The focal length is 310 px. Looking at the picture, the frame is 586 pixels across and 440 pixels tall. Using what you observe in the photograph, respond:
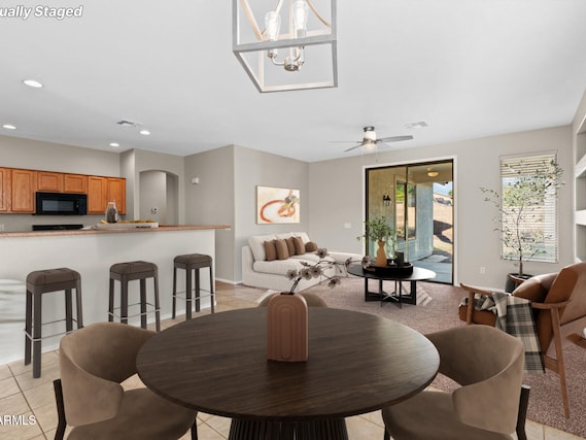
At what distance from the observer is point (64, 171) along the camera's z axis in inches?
223

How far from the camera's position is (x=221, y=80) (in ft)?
10.3

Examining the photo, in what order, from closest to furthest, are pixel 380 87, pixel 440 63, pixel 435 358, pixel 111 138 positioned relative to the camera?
pixel 435 358 < pixel 440 63 < pixel 380 87 < pixel 111 138

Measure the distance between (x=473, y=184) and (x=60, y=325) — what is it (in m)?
6.03

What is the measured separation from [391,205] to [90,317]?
5.43 m

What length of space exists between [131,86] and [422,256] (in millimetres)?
5933

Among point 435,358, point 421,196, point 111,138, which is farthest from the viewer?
point 421,196

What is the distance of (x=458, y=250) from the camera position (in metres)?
5.49

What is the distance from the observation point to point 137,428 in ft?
3.81

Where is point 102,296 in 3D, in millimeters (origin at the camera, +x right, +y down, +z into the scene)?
(-2003, 801, 3274)

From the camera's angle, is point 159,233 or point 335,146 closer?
point 159,233

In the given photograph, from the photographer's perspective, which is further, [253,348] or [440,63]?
[440,63]

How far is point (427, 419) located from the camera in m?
1.23

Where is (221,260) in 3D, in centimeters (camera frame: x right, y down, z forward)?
(-137, 77, 600)

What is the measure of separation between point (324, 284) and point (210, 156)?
133 inches

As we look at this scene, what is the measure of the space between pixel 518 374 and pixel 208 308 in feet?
12.3

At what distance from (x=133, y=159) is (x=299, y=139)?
10.8 feet

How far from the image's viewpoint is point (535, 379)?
2.45 meters

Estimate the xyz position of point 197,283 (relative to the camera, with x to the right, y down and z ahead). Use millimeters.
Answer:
(-1192, 794, 3877)

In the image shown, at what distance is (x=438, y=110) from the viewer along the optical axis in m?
3.97

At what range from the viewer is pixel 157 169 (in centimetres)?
642

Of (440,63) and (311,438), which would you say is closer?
(311,438)

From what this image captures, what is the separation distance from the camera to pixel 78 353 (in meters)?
1.23
